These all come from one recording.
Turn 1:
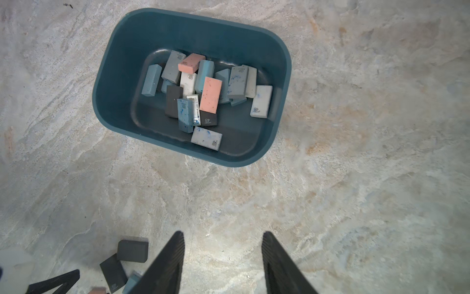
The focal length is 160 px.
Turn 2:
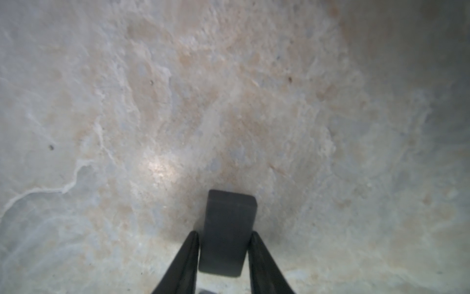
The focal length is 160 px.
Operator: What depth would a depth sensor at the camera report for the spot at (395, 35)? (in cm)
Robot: 6.7
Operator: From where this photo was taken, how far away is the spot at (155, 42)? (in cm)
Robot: 6.9
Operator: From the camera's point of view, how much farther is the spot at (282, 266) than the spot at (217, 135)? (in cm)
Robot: 2.2
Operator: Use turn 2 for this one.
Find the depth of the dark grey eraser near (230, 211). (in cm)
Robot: 8.2
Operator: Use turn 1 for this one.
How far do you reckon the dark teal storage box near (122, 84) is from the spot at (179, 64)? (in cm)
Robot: 9.4
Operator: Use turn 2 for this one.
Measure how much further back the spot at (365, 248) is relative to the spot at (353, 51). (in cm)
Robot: 2.8
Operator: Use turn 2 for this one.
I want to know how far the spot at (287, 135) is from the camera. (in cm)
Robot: 7.9
